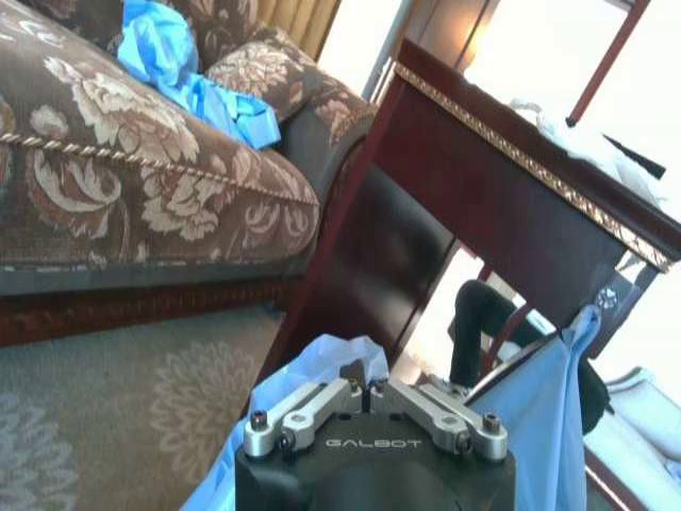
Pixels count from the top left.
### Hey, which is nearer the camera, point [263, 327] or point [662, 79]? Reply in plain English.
Looks like point [263, 327].

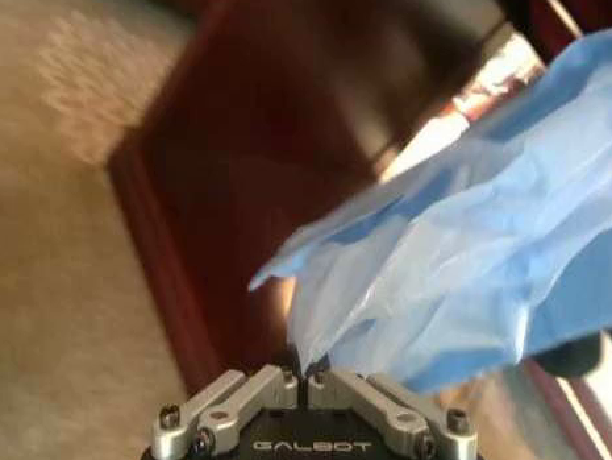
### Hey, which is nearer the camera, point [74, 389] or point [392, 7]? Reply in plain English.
Looks like point [74, 389].

